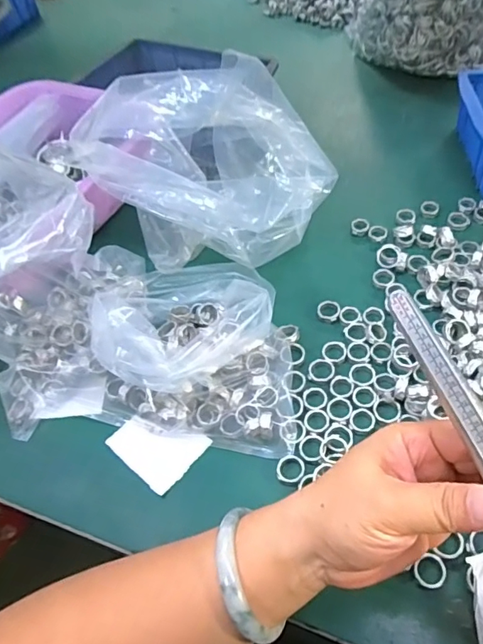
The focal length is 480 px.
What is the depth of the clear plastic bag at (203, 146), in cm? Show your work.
Edges: (121, 77), (274, 259)
Actual span ≈ 24.7 cm
Apparent span = √((274 - 121)² + (259 - 77)²) = 238 px
Depth = focal length · actual span / apparent span = 480 · 24.7 / 238 = 49.8 cm
